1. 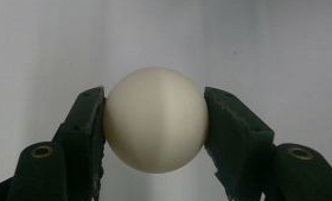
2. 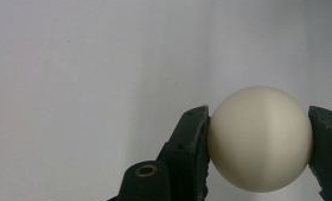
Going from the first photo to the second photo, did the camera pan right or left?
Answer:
left
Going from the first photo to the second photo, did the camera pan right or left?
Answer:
left
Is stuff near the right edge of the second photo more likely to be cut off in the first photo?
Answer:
no
